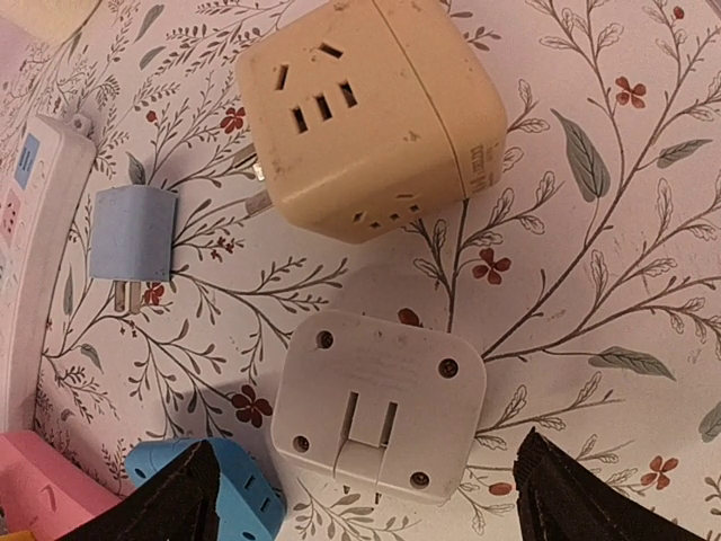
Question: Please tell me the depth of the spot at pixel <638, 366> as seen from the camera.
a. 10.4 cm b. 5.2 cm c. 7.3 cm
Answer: a.

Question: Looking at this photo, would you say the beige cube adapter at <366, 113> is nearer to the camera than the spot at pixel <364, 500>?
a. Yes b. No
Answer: a.

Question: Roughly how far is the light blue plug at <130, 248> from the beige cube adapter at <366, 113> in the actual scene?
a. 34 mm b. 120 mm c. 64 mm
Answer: b.

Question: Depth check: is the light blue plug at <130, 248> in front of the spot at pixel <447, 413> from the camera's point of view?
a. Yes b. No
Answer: b.

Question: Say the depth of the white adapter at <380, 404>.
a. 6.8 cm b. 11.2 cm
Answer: b.

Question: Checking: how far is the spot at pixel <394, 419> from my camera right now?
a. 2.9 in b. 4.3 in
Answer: b.

